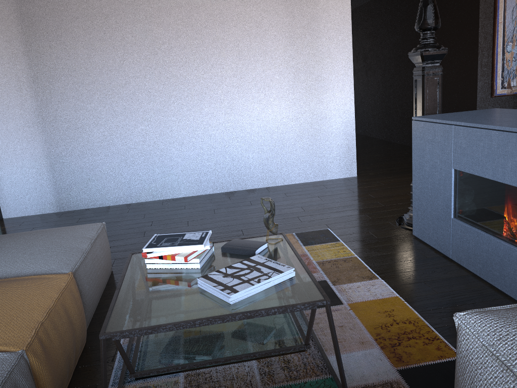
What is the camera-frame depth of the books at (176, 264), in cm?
200.5
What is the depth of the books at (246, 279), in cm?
171.6
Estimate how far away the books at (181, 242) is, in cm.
198.3
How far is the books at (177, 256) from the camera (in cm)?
200.0
